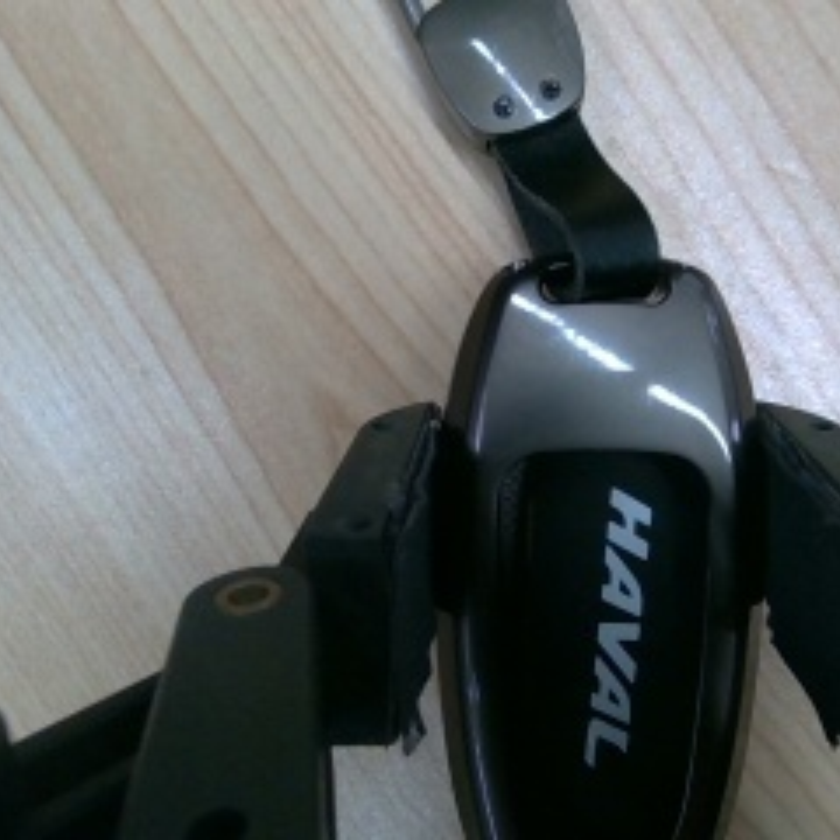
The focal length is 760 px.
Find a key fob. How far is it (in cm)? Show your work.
Position in the image: (596, 596)
Edges: (446, 549), (736, 549)
Size in pixels = 736 - 446 = 290 px
Real size ≈ 3.1 cm
Distance from the camera = focal length · real size / size in pixels = 760 · 3.1 / 290 = 8.1 cm
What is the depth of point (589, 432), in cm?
8.0
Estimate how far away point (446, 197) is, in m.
0.110
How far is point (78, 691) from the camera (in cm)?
11.5
